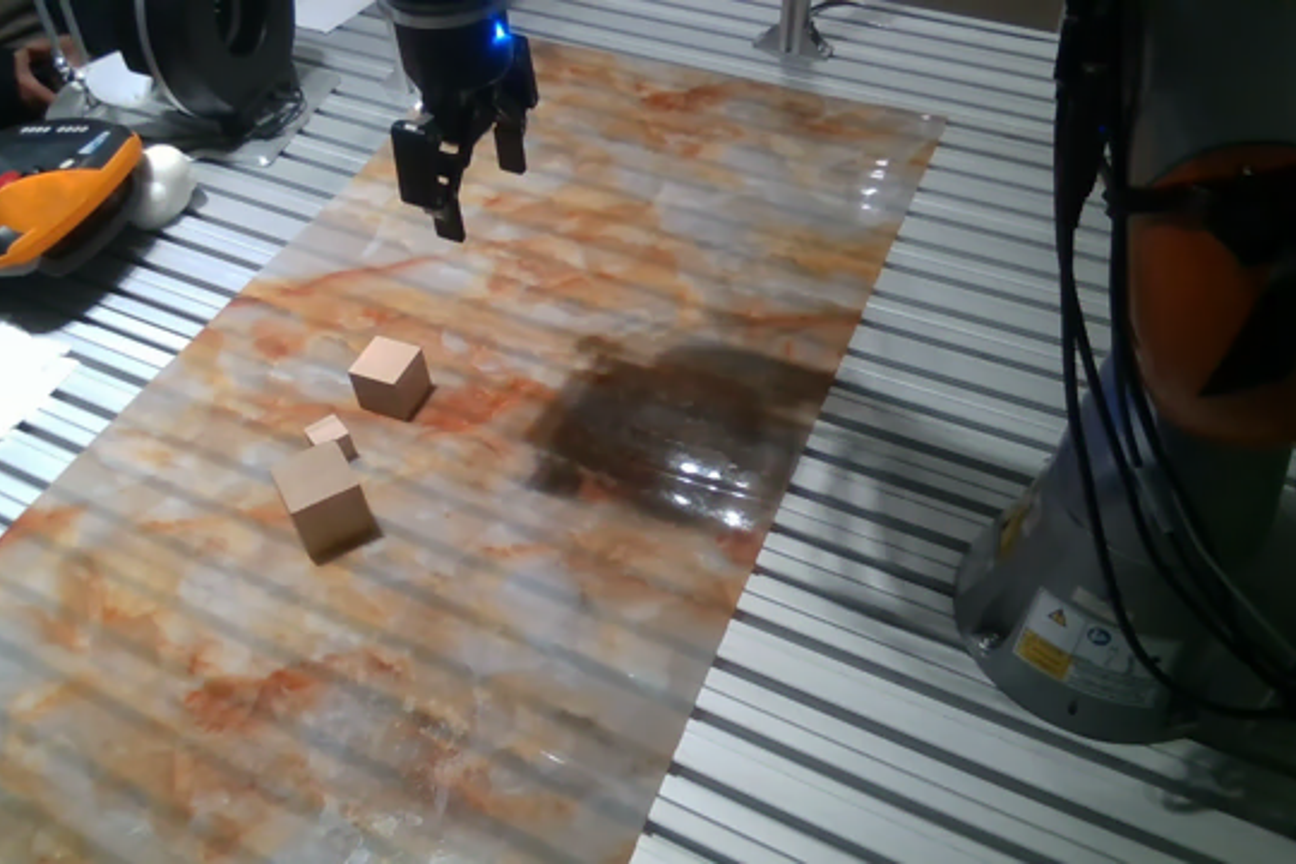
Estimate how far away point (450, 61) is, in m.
0.710
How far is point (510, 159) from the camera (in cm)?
85.4
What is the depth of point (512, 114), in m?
0.802
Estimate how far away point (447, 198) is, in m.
0.768
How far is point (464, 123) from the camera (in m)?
0.756
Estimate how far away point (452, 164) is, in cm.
76.2
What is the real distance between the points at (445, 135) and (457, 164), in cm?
2.3
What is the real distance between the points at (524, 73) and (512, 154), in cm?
6.5
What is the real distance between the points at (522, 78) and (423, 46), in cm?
12.0
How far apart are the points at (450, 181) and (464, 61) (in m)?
0.086
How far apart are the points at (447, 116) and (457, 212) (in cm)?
7.2
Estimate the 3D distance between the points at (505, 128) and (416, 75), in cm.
11.7
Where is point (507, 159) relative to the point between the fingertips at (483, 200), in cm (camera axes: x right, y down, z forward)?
1.6, -3.6, 1.9
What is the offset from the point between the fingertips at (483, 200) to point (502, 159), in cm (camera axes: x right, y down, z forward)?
1.2, -3.6, 2.1
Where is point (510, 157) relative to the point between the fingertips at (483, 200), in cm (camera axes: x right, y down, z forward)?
1.8, -3.7, 1.6
